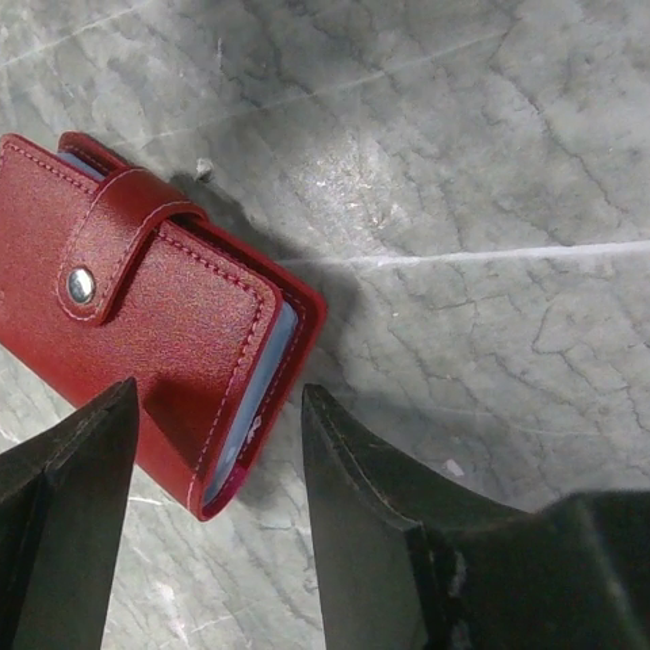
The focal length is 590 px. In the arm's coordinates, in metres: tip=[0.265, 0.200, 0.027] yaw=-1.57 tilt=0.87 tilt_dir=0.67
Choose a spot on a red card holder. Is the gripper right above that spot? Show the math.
Red card holder: pixel (122, 294)
Where the gripper would land: (216, 395)
Gap right in the picture ≈ -0.026 m
Gap up in the picture ≈ 0.024 m
Picture right, in the arm's axes = (cos(yaw), sin(yaw)) = (cos(-1.57), sin(-1.57)) = (0.001, -1.000)
Picture up, in the arm's axes = (-sin(yaw), cos(yaw)) = (1.000, 0.001)
Move = gap right × picture right + gap up × picture up = -0.026 × (0.001, -1.000) + 0.024 × (1.000, 0.001) = (0.024, 0.026) m
Goal = tip + move = (0.265, 0.200) + (0.024, 0.026) = (0.289, 0.226) m
Distance to move = √(0.024² + 0.026²) = 0.035 m
Lined up (within 0.02 m)? 0.035 ≥ 0.02, so no
